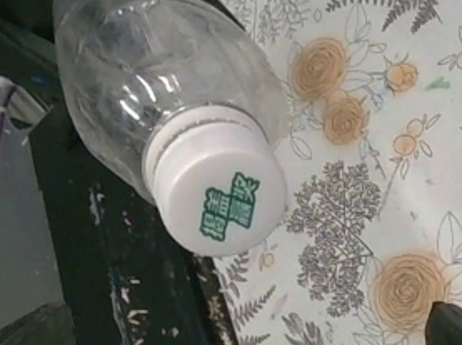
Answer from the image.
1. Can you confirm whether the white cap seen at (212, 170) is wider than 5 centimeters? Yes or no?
No.
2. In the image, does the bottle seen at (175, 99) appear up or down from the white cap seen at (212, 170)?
up
